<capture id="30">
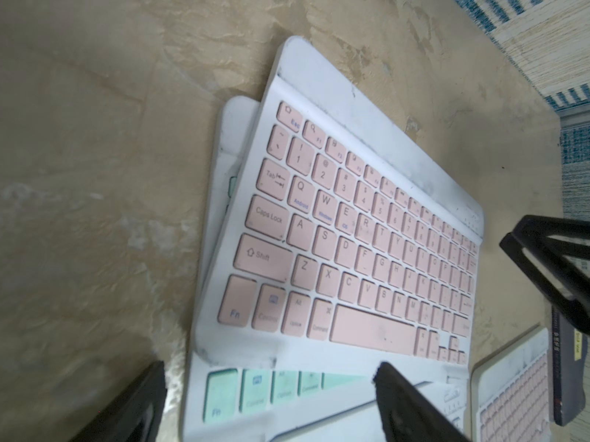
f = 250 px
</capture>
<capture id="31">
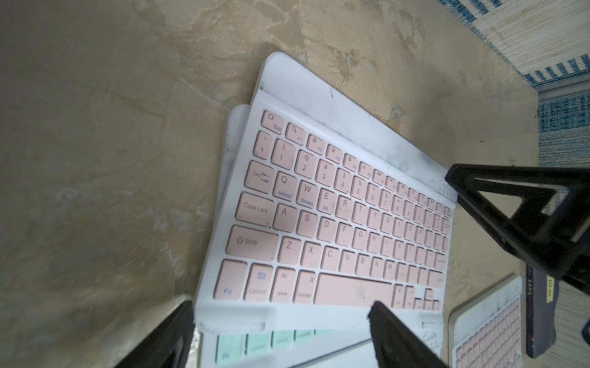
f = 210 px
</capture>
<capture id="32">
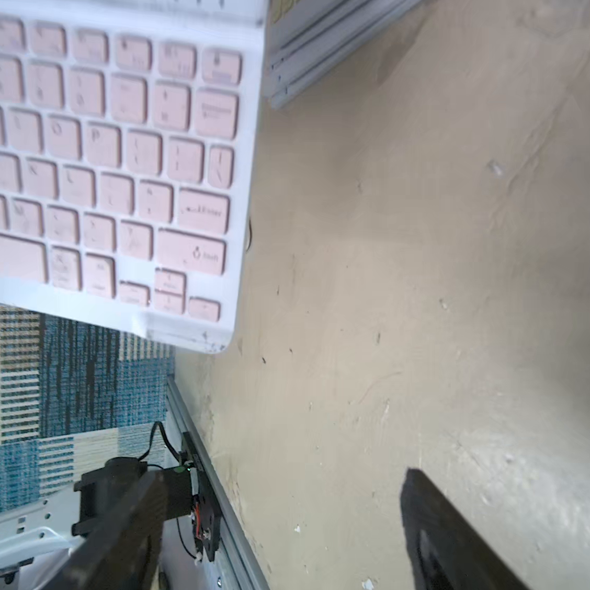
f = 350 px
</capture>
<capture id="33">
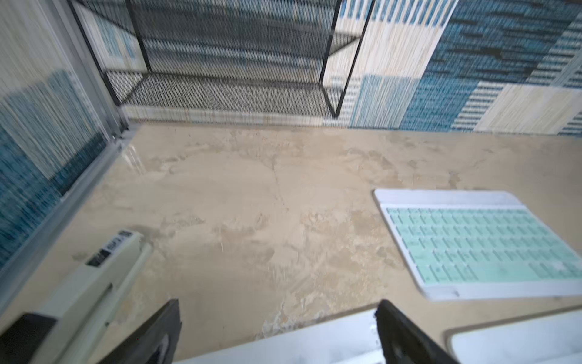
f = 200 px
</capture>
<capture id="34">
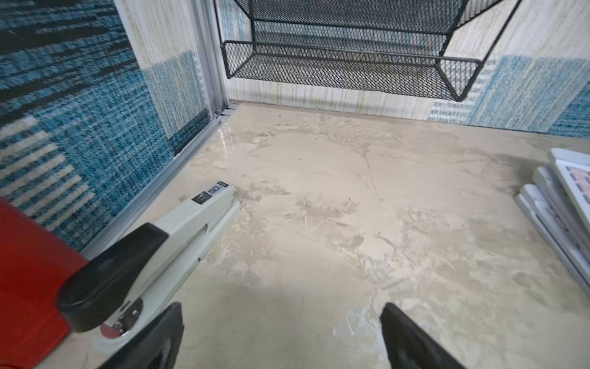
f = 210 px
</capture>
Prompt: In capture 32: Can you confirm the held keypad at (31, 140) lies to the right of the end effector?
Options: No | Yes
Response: No

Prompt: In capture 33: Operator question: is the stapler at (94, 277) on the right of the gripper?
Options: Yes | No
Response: No

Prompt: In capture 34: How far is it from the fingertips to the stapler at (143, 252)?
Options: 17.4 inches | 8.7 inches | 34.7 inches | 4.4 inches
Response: 4.4 inches

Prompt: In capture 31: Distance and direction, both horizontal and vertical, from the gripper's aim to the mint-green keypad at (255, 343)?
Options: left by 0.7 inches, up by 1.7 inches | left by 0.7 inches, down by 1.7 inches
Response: left by 0.7 inches, down by 1.7 inches

